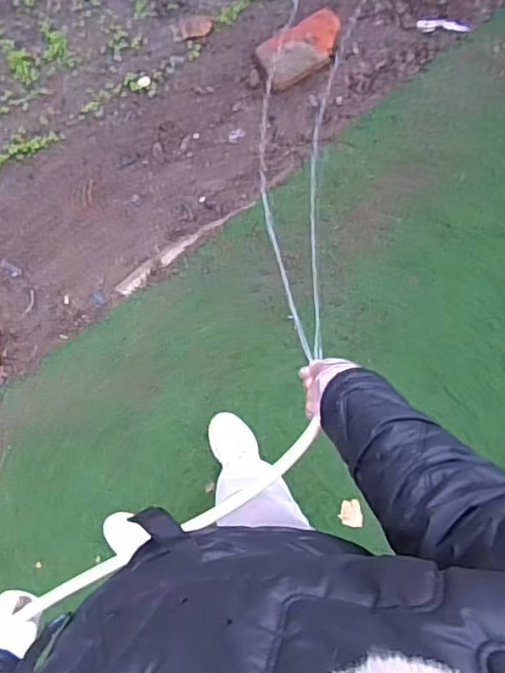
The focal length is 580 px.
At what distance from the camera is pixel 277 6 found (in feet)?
5.07

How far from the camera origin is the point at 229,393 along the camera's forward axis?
1456 millimetres

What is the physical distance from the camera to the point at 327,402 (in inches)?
25.83

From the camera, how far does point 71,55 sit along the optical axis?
1.47 m

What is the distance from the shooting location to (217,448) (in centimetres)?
140.7

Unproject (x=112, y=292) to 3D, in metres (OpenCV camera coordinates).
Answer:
(-0.359, -0.106, 1.447)

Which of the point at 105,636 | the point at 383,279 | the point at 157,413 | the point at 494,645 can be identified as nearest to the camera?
the point at 494,645

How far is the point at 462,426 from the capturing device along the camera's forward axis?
153.3 centimetres

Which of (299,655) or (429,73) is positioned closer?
(299,655)

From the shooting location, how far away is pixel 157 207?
1.48 metres

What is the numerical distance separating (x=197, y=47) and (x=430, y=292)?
2.759ft

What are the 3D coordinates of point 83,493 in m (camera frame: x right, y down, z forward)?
(-0.419, 0.390, 1.356)

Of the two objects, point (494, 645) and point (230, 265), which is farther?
point (230, 265)

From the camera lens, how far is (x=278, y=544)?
20.61 inches

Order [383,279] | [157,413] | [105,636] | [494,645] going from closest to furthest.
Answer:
[494,645]
[105,636]
[157,413]
[383,279]

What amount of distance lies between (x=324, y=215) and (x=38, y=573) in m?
1.13

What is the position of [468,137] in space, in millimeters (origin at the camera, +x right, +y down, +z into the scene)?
(532, -494, 1658)

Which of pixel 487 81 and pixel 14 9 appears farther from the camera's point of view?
pixel 487 81

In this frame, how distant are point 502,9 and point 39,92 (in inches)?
47.01

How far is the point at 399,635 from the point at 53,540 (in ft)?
4.15

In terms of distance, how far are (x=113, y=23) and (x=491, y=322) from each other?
1206 mm

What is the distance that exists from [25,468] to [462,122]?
1.42 m

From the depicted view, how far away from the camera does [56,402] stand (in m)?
1.38
